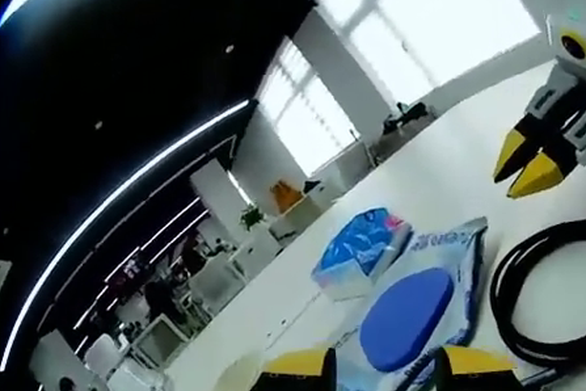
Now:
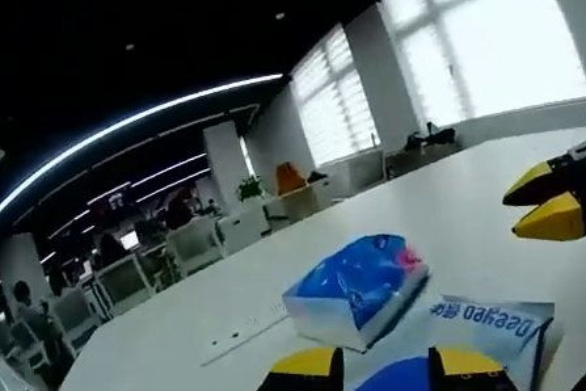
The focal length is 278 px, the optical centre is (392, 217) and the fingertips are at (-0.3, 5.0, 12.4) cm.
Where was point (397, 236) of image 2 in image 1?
[381, 208]
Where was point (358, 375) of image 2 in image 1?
[370, 301]
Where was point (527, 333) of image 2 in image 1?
[468, 240]
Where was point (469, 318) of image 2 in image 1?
[435, 244]
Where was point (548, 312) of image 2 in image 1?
[483, 223]
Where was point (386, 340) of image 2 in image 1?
[385, 275]
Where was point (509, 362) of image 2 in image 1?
[460, 262]
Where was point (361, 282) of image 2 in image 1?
[362, 245]
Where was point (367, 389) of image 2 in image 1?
[378, 305]
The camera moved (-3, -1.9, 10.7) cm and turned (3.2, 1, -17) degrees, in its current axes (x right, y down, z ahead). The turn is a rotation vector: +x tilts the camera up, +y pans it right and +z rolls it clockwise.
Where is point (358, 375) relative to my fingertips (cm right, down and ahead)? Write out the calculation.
Same point in image 1: (370, 301)
Lens distortion: too large to triangulate
Depth ≈ 17.0 cm
Right of the camera ≈ -2.4 cm
Down from the camera ≈ 11.0 cm
Offset = (right, down, depth) - fingertips = (-2.4, 11.0, 17.0) - (-0.3, 5.0, 12.4) = (-2.1, 6.0, 4.6) cm
If I closed now, would that point be between the fingertips? no
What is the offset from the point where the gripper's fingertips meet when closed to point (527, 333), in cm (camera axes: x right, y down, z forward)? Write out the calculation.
Same point in image 1: (468, 240)
Lens distortion: too large to triangulate
Depth ≈ 15.1 cm
Right of the camera ≈ 8.6 cm
Down from the camera ≈ 7.4 cm
Offset = (right, down, depth) - fingertips = (8.6, 7.4, 15.1) - (-0.3, 5.0, 12.4) = (8.9, 2.4, 2.7) cm
If I closed now, would that point be between the fingertips? no
